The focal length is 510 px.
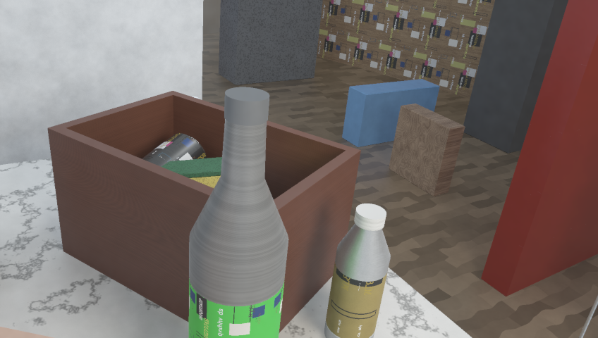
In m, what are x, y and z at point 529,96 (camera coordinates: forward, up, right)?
(2.693, 0.383, 1.207)

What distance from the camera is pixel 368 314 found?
20.81 inches

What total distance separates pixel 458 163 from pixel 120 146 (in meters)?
2.238

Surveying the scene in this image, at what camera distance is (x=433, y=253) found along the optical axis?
73.93 inches

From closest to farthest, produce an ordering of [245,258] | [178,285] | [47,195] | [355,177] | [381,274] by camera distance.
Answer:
[245,258] < [381,274] < [178,285] < [355,177] < [47,195]

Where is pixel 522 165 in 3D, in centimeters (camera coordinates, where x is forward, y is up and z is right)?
(155.2, 1.0, 67.7)

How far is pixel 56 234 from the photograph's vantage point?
0.686m

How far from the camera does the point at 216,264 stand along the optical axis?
0.364 meters

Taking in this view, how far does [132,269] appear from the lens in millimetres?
588

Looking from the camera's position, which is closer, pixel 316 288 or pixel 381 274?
pixel 381 274

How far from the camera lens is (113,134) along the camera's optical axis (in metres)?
0.650

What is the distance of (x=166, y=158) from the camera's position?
0.649 metres

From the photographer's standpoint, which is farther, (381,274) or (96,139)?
(96,139)

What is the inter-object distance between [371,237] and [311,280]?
13.3 centimetres

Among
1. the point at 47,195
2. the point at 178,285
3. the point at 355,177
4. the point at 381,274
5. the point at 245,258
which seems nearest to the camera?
the point at 245,258

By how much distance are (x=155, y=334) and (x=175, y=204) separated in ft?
0.486

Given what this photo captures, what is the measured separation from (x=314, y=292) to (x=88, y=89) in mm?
675

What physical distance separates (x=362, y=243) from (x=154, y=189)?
8.47 inches

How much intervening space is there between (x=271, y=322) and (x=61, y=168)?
33.9 centimetres

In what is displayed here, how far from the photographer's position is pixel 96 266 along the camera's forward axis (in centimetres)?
62.7

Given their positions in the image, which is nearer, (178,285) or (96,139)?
(178,285)

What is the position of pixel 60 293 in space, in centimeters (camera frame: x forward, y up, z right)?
(58.7, -14.2, -27.2)

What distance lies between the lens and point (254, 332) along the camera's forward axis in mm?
395
